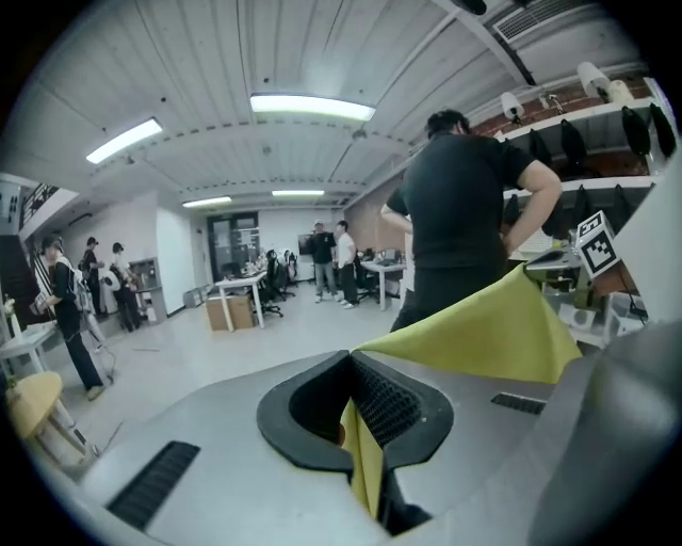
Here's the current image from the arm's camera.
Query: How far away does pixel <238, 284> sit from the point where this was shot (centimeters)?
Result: 197.5 centimeters.
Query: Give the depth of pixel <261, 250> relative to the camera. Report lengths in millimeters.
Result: 4430 millimeters.
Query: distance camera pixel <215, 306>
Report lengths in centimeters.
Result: 197.0 centimeters.
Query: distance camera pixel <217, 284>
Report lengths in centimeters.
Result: 190.8 centimeters.
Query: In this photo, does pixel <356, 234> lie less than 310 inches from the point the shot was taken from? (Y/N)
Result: Y.
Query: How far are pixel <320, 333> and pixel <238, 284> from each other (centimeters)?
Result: 130.6 centimeters.
